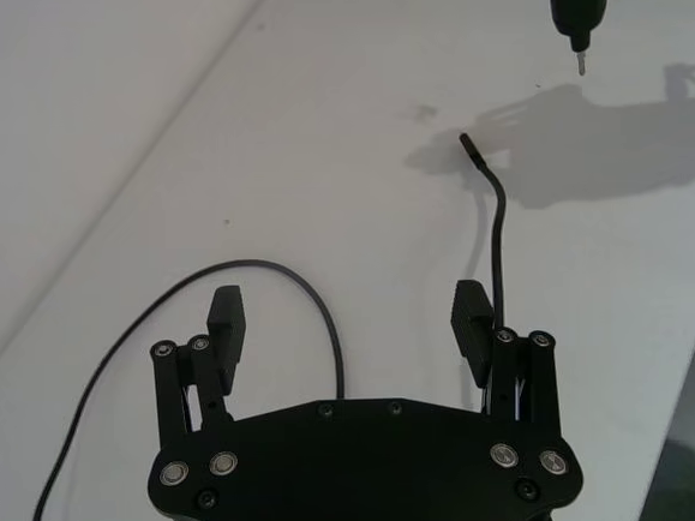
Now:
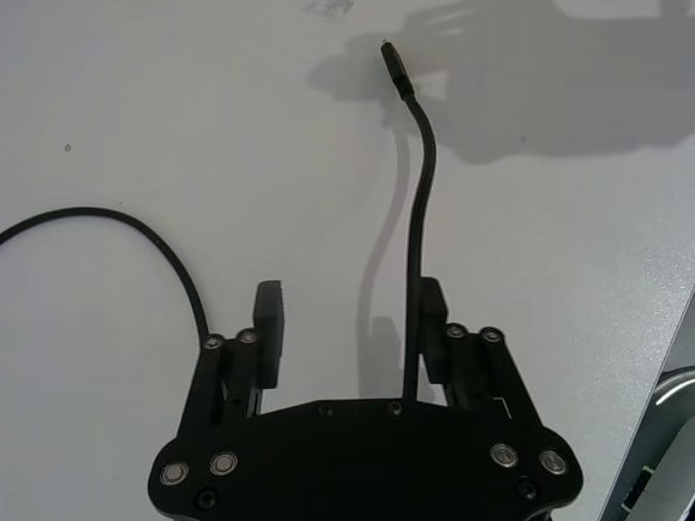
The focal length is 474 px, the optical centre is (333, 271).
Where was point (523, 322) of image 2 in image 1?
[585, 319]
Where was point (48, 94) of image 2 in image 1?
[216, 186]
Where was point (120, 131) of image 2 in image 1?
[268, 207]
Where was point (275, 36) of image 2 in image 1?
[379, 136]
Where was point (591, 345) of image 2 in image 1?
[643, 334]
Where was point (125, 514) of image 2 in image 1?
hidden
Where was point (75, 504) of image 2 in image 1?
hidden
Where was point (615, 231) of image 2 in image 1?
[654, 249]
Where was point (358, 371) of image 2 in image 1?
[455, 362]
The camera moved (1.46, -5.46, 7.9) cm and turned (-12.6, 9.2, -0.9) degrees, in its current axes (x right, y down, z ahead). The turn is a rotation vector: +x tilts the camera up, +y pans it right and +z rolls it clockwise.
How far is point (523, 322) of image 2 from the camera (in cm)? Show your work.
Same point in image 1: (585, 319)
Lens distortion: small
Without the rotation = (585, 319) rotated by (12.6, -9.2, 0.9) degrees = (494, 218)
Disparity in y = 218 - 322 = -104 px
Pixels from centre = 218 - 271 = -53 px
Depth = (focal length · move down - pixels from centre · move ahead) / disparity = (474 · (-5.46) - (-53) · 7.9) / (-104) = (-2588.04 - (-418.7)) / (-104) = -2169.34 / (-104) = 20.9 cm
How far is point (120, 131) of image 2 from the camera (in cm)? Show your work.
Same point in image 1: (268, 207)
Lens distortion: small
Without the rotation = (268, 207) rotated by (12.6, -9.2, 0.9) degrees = (183, 89)
Disparity in x = 183 - 120 = 63 px
Pixels from centre = 183 - 333 = -150 px
Depth = (focal length · move right - pixels from centre · move ahead) / disparity = (474 · 1.46 - (-150) · 7.9) / 63 = (692.04 - (-1185)) / 63 = 1877.04 / 63 = 29.8 cm
